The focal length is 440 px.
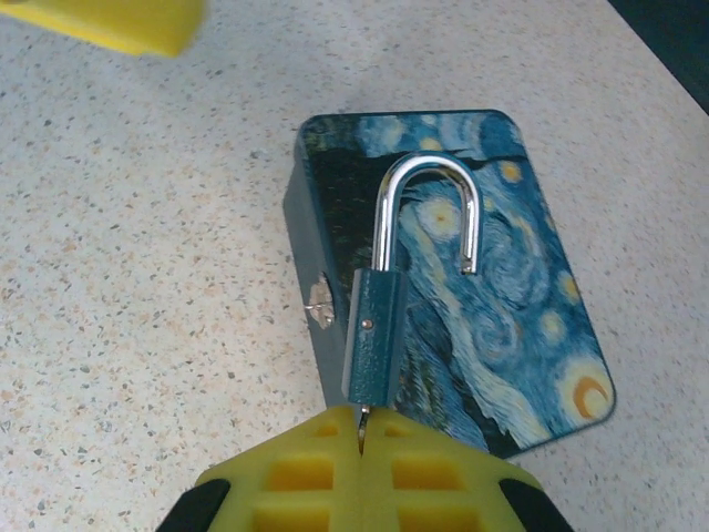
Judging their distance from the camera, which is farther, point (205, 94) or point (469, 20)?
point (469, 20)

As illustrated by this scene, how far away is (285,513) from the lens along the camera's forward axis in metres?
0.059

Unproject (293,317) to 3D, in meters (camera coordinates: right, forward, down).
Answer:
(-0.037, 0.252, 0.027)

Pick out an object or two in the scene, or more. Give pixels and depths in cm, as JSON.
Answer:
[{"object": "small metal clasp", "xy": [321, 302], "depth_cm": 20.2}, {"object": "padlock", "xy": [371, 338], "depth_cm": 7.9}, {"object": "key", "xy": [360, 419], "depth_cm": 8.4}, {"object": "flat tin", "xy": [443, 299], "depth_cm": 19.9}]

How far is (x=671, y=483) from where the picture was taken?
29.4 centimetres

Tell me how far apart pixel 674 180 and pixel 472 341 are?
32.8 centimetres

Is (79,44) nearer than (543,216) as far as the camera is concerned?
No

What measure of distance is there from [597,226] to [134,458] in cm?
35.4

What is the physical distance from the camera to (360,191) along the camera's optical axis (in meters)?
0.203

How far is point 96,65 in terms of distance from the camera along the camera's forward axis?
26.3 cm

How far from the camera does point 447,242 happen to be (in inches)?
8.21

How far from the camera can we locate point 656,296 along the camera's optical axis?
0.342 meters

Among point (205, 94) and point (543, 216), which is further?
point (205, 94)

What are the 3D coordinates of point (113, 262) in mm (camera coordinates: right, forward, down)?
(-131, 232, -5)

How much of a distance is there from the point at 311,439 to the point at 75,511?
0.615 feet

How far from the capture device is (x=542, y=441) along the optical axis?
7.55 inches

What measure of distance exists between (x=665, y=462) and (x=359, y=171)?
0.293m

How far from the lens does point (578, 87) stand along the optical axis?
39.1 cm
